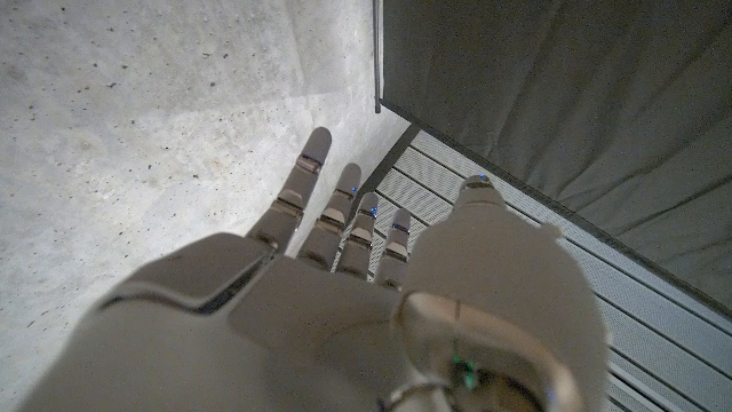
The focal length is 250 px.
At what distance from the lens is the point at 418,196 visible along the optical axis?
1.50 metres

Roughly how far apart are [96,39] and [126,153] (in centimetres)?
15.7

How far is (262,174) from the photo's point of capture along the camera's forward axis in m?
0.69

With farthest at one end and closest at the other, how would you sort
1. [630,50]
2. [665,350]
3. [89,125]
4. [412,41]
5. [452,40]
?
[665,350] > [412,41] > [452,40] > [630,50] > [89,125]

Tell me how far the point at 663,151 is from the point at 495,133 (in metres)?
0.31

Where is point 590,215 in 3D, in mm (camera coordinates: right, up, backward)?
(542, -1, -626)

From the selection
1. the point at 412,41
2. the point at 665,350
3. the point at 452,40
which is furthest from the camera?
the point at 665,350

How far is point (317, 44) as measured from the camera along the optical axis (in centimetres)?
59.9

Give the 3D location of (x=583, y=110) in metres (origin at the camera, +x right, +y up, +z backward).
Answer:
(0.425, 0.193, -0.507)

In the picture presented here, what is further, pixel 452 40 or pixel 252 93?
pixel 452 40

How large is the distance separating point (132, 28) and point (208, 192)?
31.1 centimetres

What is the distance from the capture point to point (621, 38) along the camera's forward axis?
41.2cm

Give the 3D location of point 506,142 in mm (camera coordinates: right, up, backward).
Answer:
(361, 179, -677)

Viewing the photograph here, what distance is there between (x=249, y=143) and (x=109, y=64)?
267 millimetres

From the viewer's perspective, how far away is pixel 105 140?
15.41 inches

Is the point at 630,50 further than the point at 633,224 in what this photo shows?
No

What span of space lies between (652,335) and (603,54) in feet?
4.34

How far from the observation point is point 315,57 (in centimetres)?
61.6

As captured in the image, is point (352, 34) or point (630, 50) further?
point (352, 34)

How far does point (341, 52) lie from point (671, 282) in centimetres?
94.1

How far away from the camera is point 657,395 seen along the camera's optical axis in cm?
105.4

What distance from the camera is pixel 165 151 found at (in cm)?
46.7

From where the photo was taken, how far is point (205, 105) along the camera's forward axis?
47.8cm
